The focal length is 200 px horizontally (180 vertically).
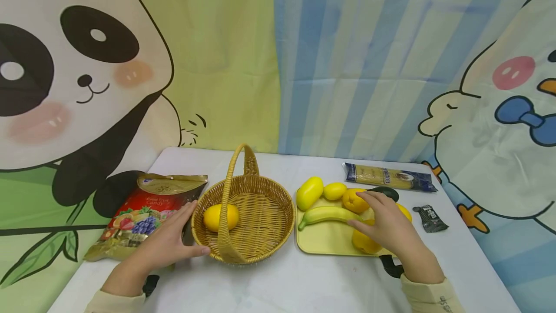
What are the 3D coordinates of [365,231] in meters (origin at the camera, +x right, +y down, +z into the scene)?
(0.178, 0.173, 0.425)

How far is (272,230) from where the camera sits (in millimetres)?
545

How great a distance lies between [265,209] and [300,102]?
35.6cm

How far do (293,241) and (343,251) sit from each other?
5.06 inches

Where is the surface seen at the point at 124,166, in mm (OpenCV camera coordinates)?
(-444, 30, 581)

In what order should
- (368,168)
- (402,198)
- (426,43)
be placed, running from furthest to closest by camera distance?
(368,168) → (402,198) → (426,43)

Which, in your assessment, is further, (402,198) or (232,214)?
(402,198)

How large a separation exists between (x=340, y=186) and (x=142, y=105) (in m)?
0.645

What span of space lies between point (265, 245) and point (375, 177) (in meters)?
0.431

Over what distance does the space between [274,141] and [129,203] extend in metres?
0.469

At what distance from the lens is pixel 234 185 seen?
1.990 feet

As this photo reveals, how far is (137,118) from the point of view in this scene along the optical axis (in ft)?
1.947

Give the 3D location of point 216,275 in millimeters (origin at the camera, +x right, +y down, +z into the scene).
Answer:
(-149, 306, 473)

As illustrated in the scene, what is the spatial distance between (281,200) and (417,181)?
45.7 centimetres

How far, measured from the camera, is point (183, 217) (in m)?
0.461

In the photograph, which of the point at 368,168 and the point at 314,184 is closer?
the point at 314,184

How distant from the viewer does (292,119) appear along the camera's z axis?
2.028 feet

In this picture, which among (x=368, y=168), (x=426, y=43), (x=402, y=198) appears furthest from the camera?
(x=368, y=168)

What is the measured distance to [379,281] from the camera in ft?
1.579

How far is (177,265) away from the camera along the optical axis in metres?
0.481

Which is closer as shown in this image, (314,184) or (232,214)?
(232,214)

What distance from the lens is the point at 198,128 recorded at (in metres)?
0.706

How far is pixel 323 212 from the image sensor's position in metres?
0.566
